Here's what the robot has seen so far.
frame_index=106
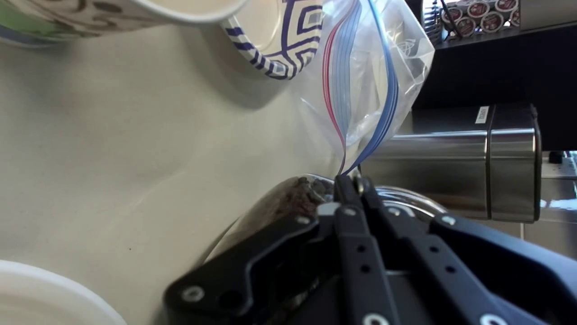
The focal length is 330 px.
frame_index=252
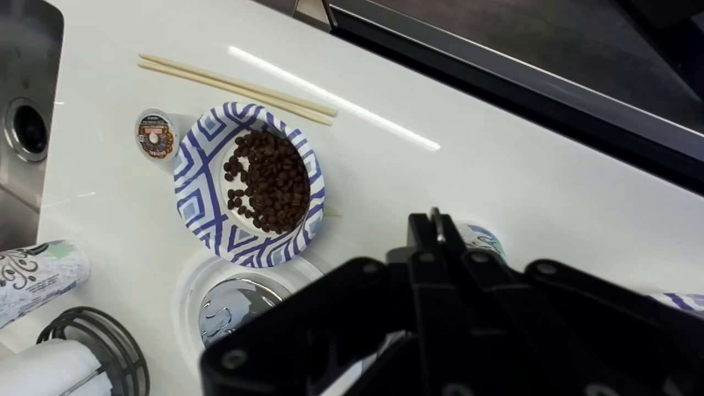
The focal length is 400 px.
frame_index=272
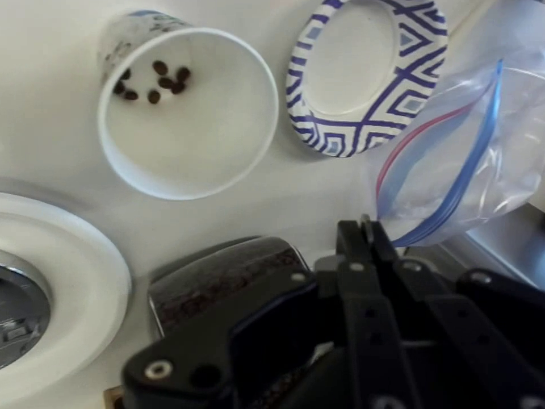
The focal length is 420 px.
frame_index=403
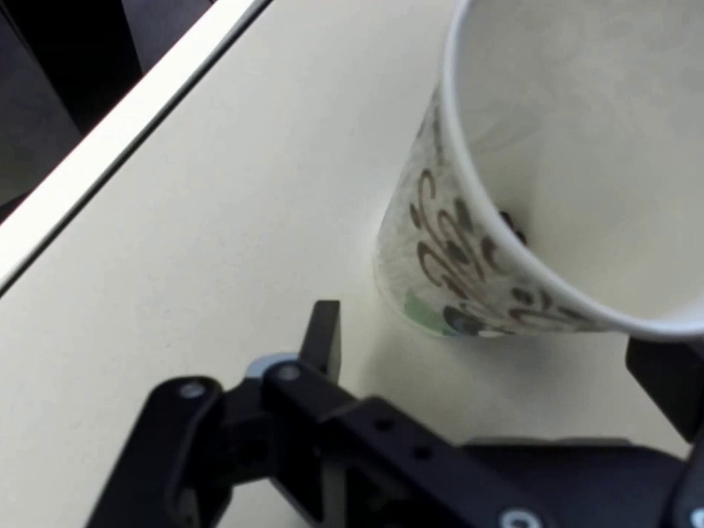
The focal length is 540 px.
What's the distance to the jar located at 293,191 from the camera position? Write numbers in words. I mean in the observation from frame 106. Two hundred thirty millimetres
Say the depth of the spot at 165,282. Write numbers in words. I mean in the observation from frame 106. Two hundred twenty-three millimetres
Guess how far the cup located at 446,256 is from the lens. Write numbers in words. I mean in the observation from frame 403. One hundred twenty-two millimetres
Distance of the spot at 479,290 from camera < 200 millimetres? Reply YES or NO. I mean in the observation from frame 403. YES
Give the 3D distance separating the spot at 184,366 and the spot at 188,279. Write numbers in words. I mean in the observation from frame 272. Two hundred sixty-nine millimetres
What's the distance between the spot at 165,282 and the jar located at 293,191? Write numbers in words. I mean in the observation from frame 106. One hundred six millimetres
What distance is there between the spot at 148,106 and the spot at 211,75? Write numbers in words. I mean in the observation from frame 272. Sixty-three millimetres
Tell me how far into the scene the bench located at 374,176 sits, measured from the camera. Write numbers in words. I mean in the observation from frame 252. Three hundred sixty-three millimetres
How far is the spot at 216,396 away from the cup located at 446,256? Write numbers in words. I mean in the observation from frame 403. Fifty-seven millimetres
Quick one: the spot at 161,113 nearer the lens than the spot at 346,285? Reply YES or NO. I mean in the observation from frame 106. NO
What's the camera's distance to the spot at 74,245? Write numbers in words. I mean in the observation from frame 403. One hundred ninety millimetres
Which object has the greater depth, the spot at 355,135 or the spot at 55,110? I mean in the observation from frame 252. The spot at 55,110
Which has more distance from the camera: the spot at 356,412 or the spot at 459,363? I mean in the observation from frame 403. The spot at 459,363
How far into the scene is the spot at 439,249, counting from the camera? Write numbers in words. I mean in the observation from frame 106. Ninety-seven millimetres
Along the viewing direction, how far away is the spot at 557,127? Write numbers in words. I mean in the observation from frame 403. One hundred sixty-seven millimetres
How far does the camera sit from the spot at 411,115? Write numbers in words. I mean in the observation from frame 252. Three hundred forty-one millimetres
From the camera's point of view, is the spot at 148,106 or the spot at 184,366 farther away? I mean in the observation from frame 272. The spot at 148,106
